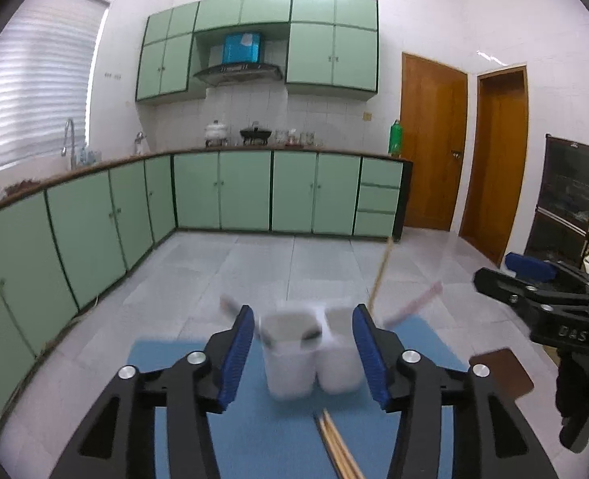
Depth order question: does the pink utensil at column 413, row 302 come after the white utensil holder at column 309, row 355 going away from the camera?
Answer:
yep
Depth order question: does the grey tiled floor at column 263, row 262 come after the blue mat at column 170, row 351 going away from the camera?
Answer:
yep
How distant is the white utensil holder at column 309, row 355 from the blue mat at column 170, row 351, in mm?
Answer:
262 millimetres
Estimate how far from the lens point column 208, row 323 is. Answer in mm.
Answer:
1122 millimetres
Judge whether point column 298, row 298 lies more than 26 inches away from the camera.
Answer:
yep
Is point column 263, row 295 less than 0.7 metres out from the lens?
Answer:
nope
